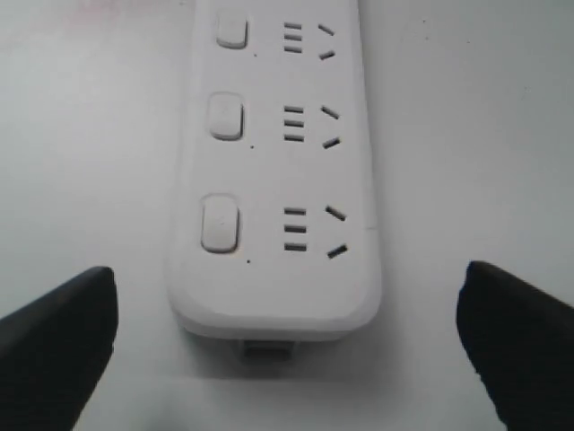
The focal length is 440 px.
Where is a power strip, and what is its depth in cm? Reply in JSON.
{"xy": [275, 259], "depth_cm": 14.2}
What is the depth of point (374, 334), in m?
0.168
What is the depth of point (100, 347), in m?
0.111
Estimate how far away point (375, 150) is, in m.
0.200
